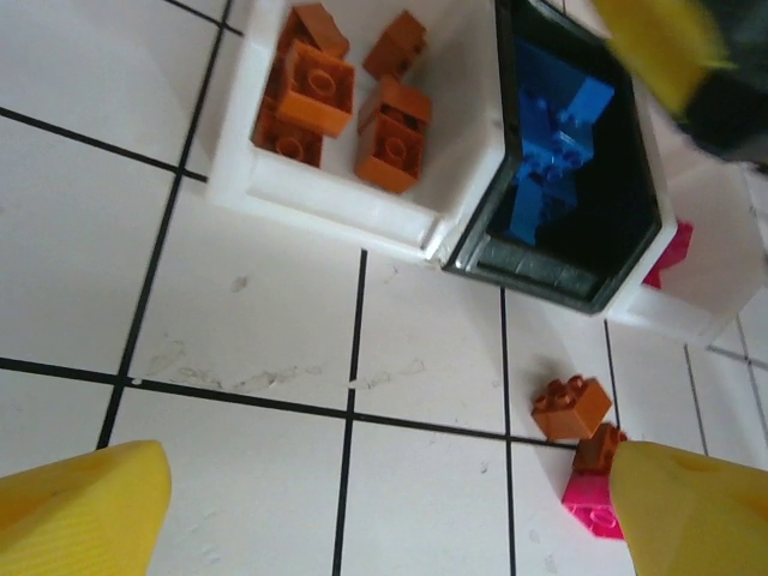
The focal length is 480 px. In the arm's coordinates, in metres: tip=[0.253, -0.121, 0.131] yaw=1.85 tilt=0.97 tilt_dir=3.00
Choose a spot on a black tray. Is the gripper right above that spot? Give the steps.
Black tray: pixel (533, 265)
Going straight down, the gripper lands at: (230, 475)
Gap right in the picture ≈ 0.145 m
Gap up in the picture ≈ 0.110 m
Picture right, in the arm's axes = (cos(yaw), sin(yaw)) = (cos(1.85), sin(1.85)) = (-0.276, 0.961)
Picture up, in the arm's axes = (-sin(yaw), cos(yaw)) = (-0.961, -0.276)
Move = gap right × picture right + gap up × picture up = 0.145 × (-0.276, 0.961) + 0.110 × (-0.961, -0.276) = (-0.146, 0.109) m
New position = tip + move = (0.253, -0.121) + (-0.146, 0.109) = (0.107, -0.012) m
Distance to move = √((-0.146)² + 0.109²) = 0.182 m
Lined up (within 0.02 m)? 0.182 ≥ 0.02, so no
